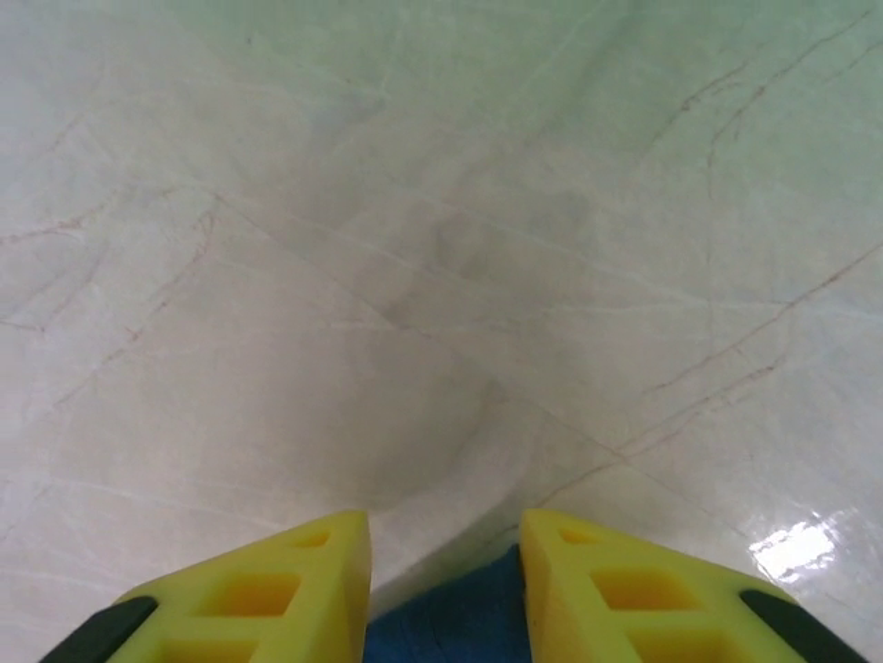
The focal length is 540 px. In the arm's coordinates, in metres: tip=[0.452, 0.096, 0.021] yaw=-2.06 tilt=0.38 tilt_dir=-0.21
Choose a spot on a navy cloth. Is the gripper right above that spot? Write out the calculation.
Navy cloth: pixel (467, 620)
Where the gripper would land: (447, 521)
Error right in the picture ≈ 0.004 m
Error up in the picture ≈ -0.017 m
Picture right, in the arm's axes = (cos(yaw), sin(yaw)) = (cos(-2.06), sin(-2.06)) = (-0.470, -0.883)
Picture up, in the arm's axes = (-sin(yaw), cos(yaw)) = (0.883, -0.470)
Move = error right * picture right + error up * picture up = 0.004 * (-0.470, -0.883) + (-0.017) * (0.883, -0.470) = (-0.017, 0.004) m
Goal = tip + move = (0.452, 0.096) + (-0.017, 0.004) = (0.435, 0.100) m
Length of the move = sqrt((-0.017)^2 + 0.004^2) = 0.017 m
Lined up (within 0.02 m)? 0.017 < 0.02, so yes
